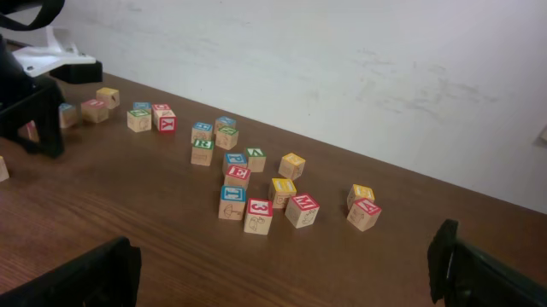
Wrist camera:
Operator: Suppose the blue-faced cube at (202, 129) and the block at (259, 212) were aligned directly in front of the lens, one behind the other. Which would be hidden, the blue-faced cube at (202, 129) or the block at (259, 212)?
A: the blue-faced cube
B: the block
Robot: A: the blue-faced cube
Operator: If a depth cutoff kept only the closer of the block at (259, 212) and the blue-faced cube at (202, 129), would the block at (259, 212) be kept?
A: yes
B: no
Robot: A: yes
